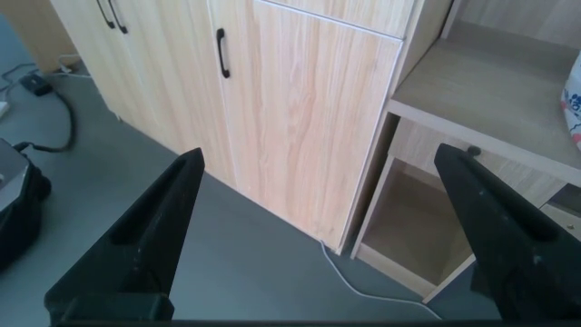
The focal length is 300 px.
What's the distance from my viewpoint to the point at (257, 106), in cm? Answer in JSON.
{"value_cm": 75.6}

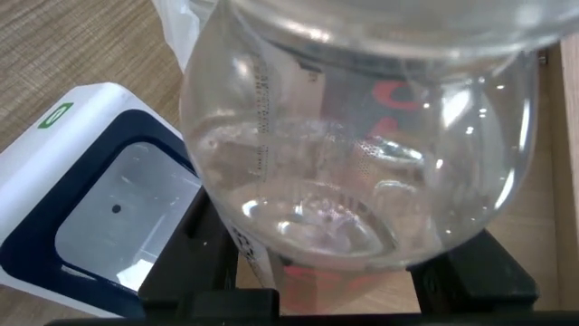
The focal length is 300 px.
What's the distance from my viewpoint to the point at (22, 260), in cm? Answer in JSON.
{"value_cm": 14.7}

